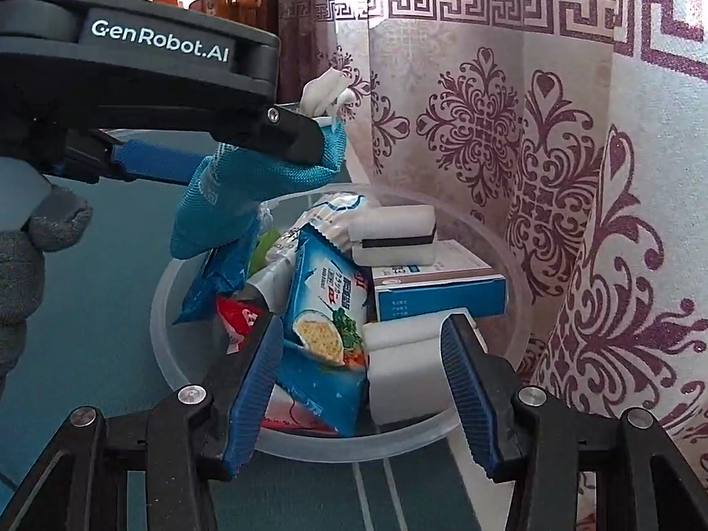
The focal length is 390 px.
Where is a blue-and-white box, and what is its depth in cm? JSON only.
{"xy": [460, 280], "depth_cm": 17.5}
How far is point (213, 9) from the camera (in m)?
0.731
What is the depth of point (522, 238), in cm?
22.5
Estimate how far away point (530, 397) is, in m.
0.073
